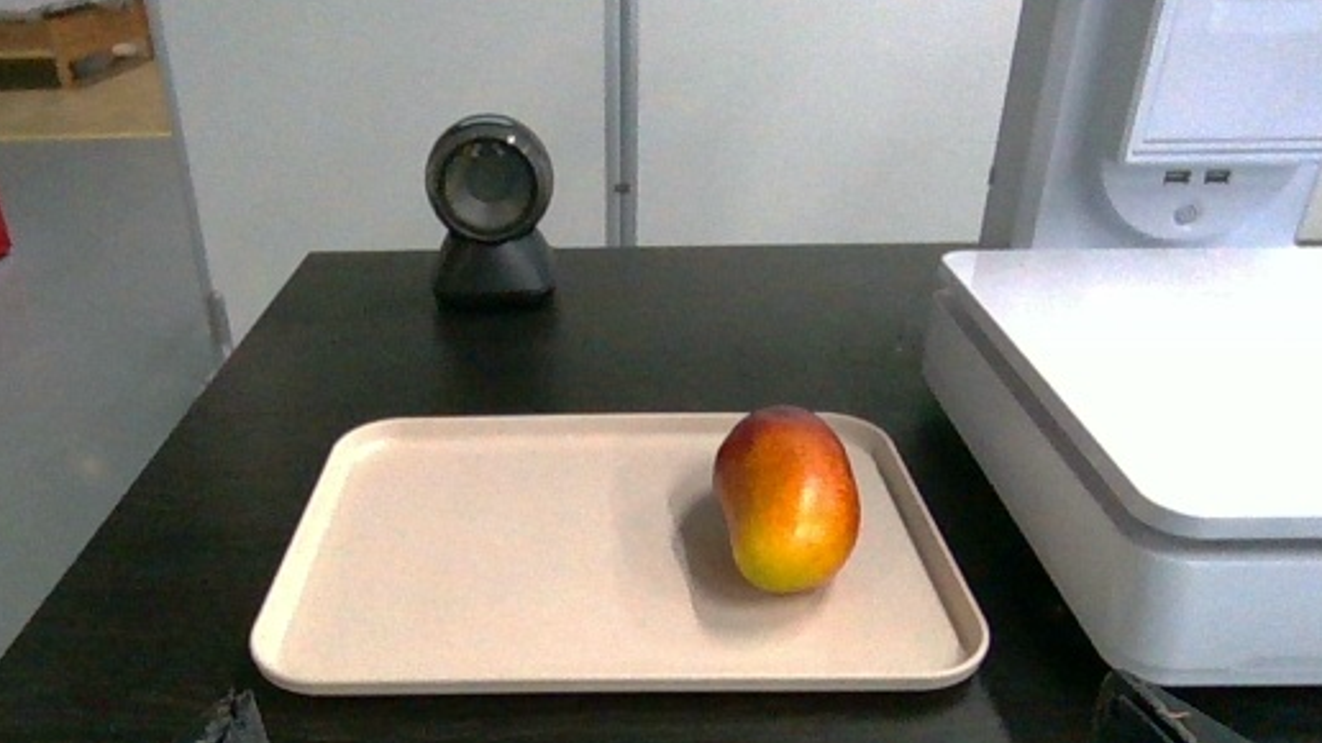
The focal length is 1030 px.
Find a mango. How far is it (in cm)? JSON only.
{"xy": [785, 498], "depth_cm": 43.6}
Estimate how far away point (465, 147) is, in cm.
72.7
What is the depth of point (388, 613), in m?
0.455
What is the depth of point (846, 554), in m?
0.442
